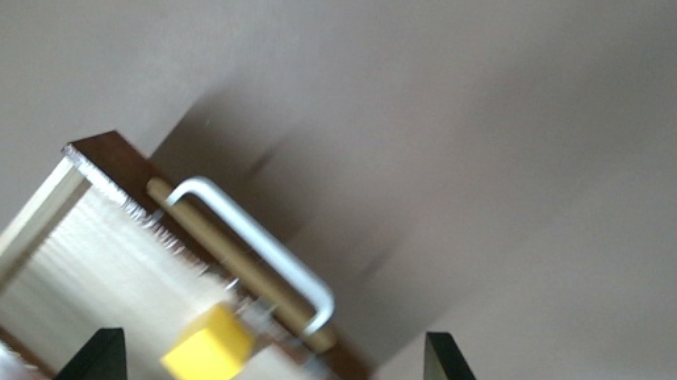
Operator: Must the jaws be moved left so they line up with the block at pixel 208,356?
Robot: yep
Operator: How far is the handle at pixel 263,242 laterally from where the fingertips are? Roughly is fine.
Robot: left: 1 in
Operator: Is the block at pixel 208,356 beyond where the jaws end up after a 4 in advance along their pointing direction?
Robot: yep
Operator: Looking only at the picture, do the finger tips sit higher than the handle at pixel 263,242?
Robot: nope
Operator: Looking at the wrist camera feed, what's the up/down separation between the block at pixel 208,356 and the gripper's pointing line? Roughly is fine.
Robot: down: 5 in
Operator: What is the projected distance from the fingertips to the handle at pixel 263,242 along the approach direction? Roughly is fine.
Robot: 10 in
